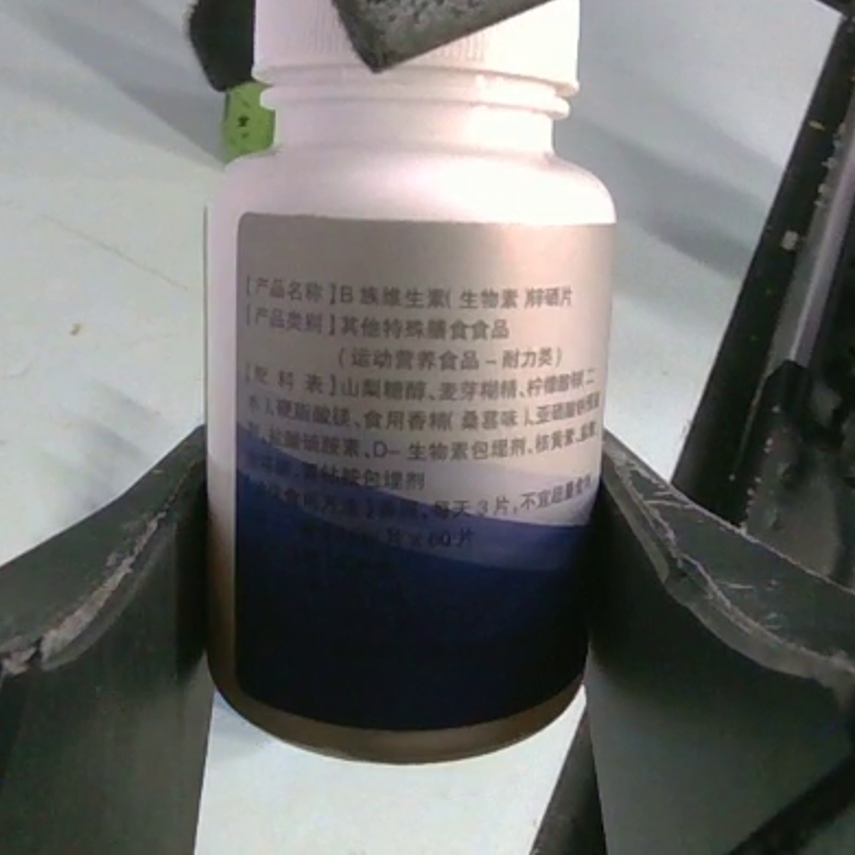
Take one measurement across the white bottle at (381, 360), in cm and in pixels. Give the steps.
True size ≈ 4.7 cm
Endpoints: (209, 356), (605, 366)
Size in the image = √((605 − 209)² + (366 − 356)²) = 396 px
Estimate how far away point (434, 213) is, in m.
0.098
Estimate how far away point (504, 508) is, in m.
0.102
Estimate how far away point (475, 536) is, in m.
0.102
